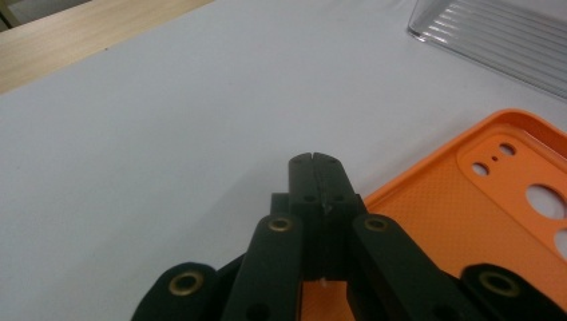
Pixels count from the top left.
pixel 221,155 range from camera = 126mm.
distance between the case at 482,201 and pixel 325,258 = 91mm.
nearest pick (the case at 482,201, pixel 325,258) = Pixel 325,258.
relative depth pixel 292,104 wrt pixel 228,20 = -41mm.
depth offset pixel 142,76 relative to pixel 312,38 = -30mm.
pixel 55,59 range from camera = 189mm.
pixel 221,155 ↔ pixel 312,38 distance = 103mm.
